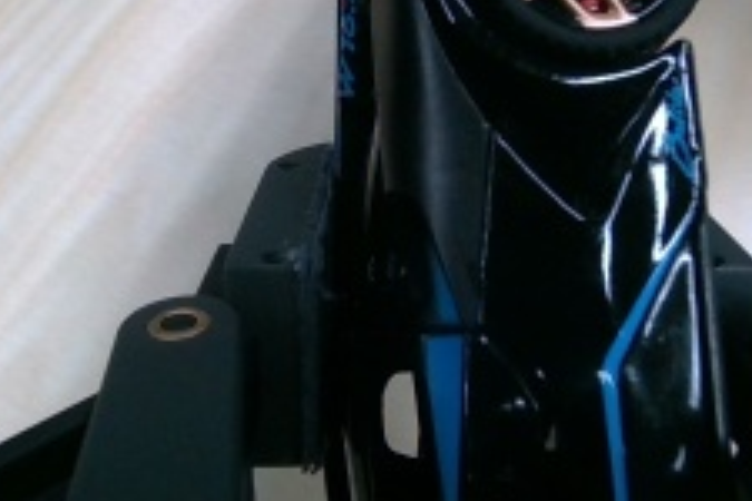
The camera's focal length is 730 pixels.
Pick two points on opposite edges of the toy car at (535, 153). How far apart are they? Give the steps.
Actual span ≈ 4.3 cm
Edges: (336, 155), (700, 152)
Span in pixels = √((700 − 336)² + (155 − 152)²) = 364 px
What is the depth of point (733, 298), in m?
0.073
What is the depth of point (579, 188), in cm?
6.9
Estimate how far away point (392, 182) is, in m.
0.075
